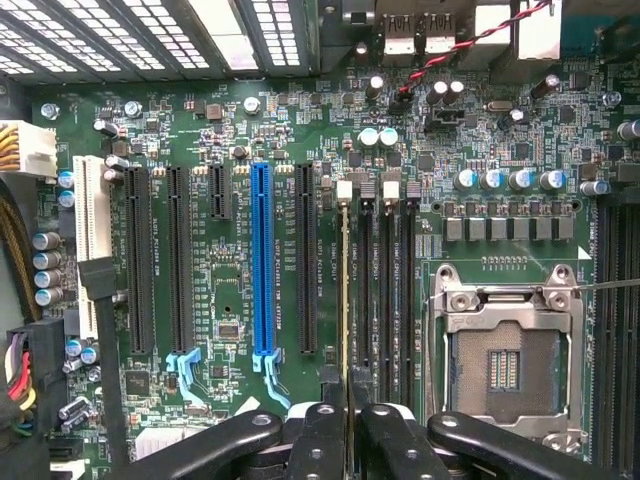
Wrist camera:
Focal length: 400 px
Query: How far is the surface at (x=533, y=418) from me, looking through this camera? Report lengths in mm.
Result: About 186 mm.
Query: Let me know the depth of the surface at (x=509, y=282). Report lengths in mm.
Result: About 187 mm.
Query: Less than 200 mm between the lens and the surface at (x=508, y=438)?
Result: Yes.
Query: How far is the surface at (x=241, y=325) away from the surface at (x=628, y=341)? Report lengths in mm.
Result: About 186 mm.
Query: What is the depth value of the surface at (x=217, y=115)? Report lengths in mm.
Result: About 187 mm.
